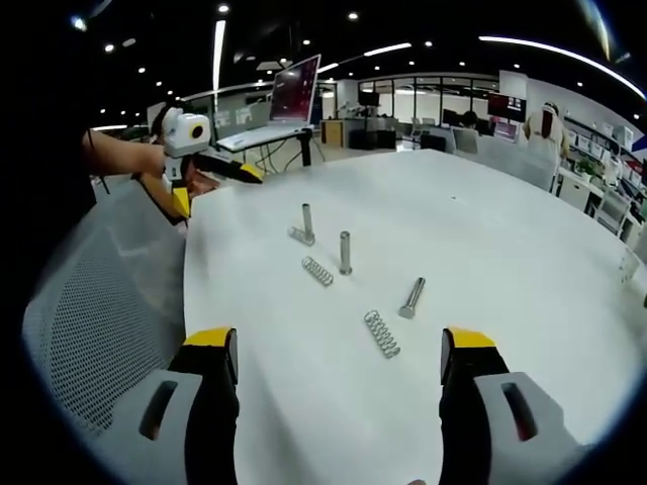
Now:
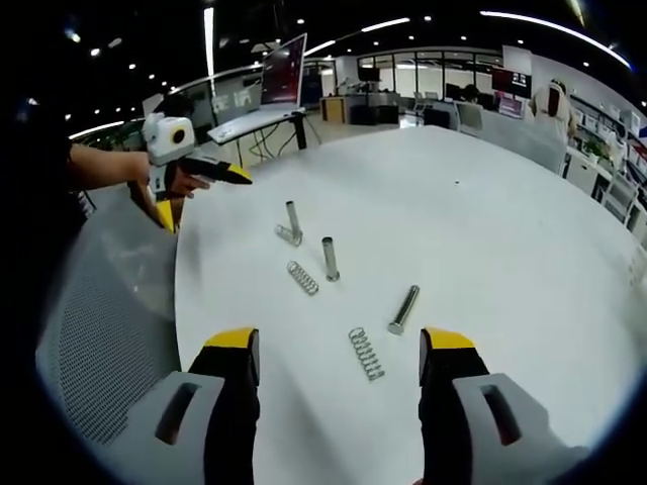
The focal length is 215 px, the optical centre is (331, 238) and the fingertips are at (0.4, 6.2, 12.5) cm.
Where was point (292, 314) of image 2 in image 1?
[308, 302]
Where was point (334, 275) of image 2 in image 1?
[347, 269]
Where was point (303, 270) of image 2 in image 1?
[318, 264]
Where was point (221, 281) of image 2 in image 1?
[234, 274]
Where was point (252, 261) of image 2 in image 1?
[265, 257]
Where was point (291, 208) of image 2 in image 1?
[306, 211]
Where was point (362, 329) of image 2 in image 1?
[376, 312]
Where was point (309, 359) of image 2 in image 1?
[327, 340]
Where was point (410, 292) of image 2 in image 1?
[417, 283]
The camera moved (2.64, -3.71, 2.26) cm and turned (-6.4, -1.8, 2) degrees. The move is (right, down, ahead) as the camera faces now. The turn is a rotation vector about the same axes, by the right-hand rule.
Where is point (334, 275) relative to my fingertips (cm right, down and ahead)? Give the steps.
In image 1: (347, 269)
Lens distortion: small
Corrected for the turn = (347, 269) rotated by (6.4, 1.8, -2) degrees = (354, 244)
Parallax in y = 244 − 275 = -31 px
Pixels from centre = 244 − 238 = 6 px
Depth = (focal length × move down − pixels from centre × move ahead) / parallax = (215 × (-3.71) − 6 × 2.26) / (-31) = (-797.65 − 13.56) / (-31) = -811.21 / (-31) = 26.2 cm
Right of the camera = (x − centre x) × depth / focal length = (334 − 331) × 26.2 / 215 = 0.4 cm
Down from the camera = (y − centre y) × depth / focal length = (275 − 238) × 26.2 / 215 = 4.5 cm
From the fingertips = (right, down, depth) − fingertips = (0.4, 4.5, 26.2) − (0.4, 6.2, 12.5) = (0.0, -1.7, 13.7) cm
Between the fingers? no
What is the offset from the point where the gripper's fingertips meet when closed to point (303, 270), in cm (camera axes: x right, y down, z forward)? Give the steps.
In image 1: (318, 264)
Lens distortion: small
Corrected for the turn = (318, 264) rotated by (6.4, 1.8, -2) degrees = (325, 240)
Parallax in y = 240 − 270 = -30 px
Pixels from centre = 240 − 238 = 2 px
Depth = (focal length × move down − pixels from centre × move ahead) / parallax = (215 × (-3.71) − 2 × 2.26) / (-30) = (-797.65 − 4.52) / (-30) = -802.17 / (-30) = 26.7 cm
Right of the camera = (x − centre x) × depth / focal length = (303 − 331) × 26.7 / 215 = -3.5 cm
Down from the camera = (y − centre y) × depth / focal length = (270 − 238) × 26.7 / 215 = 4.0 cm
From the fingertips = (right, down, depth) − fingertips = (-3.5, 4.0, 26.7) − (0.4, 6.2, 12.5) = (-3.9, -2.2, 14.2) cm
Between the fingers? no
